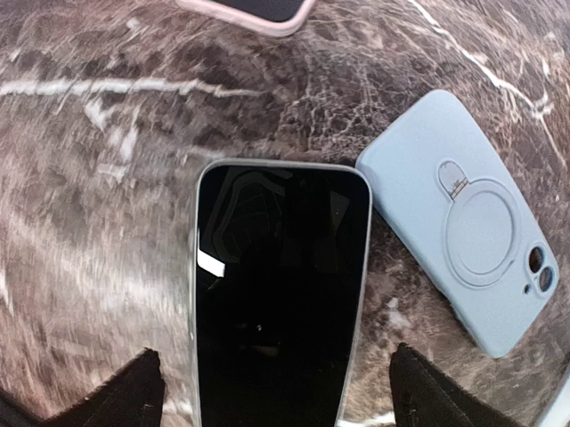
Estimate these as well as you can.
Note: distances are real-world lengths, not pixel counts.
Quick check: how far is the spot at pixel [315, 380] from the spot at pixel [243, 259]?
0.069 metres
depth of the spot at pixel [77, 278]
0.136 metres
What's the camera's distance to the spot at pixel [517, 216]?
0.134 metres
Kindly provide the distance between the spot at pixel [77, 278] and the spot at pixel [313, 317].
0.123 metres
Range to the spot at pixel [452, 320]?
0.145 metres
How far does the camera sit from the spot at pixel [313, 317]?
0.127 metres
